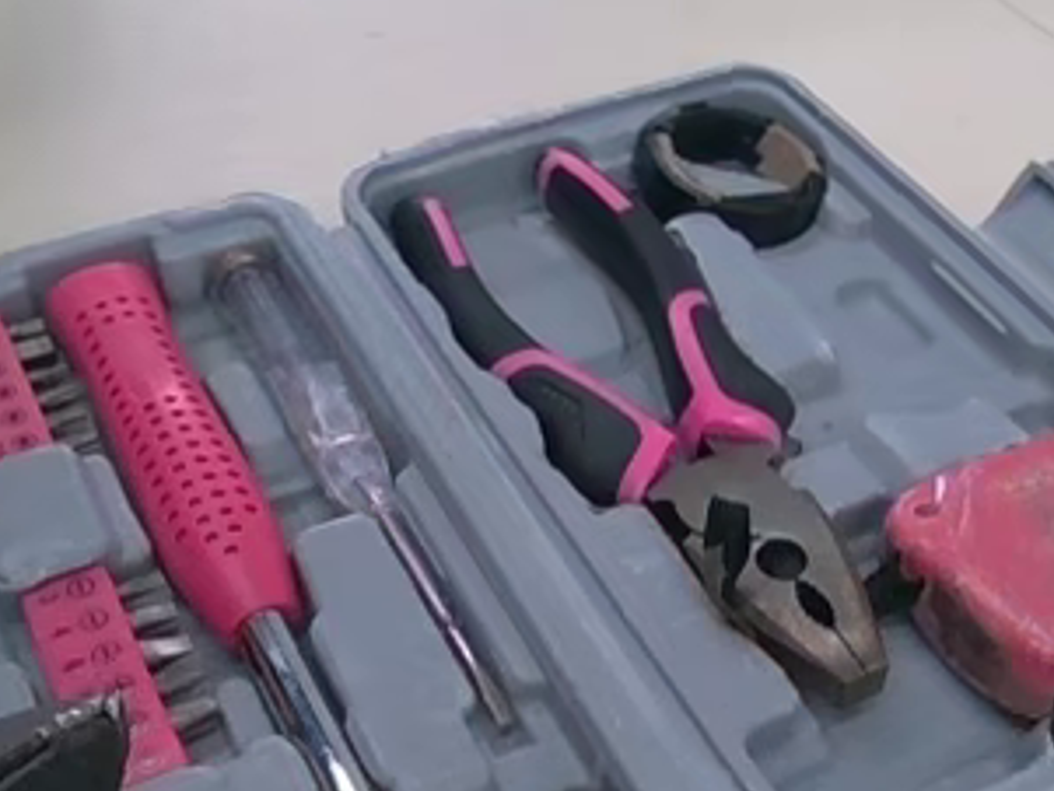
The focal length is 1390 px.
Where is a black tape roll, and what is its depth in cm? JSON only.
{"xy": [726, 138], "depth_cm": 33.7}
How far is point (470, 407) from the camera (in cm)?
27.3
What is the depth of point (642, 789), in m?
0.217
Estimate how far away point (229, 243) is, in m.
0.301
